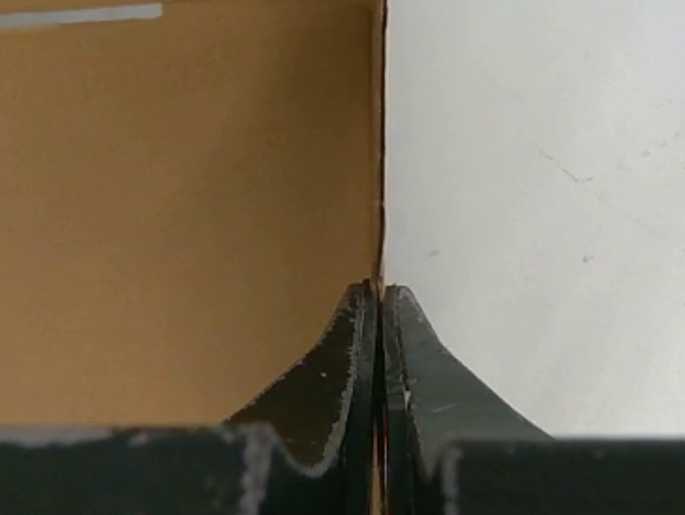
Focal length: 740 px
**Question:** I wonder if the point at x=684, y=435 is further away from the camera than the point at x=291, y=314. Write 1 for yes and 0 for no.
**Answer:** 1

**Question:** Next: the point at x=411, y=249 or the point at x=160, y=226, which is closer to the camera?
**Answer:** the point at x=160, y=226

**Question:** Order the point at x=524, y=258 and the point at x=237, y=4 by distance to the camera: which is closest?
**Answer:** the point at x=237, y=4

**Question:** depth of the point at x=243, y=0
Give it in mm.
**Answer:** 249 mm

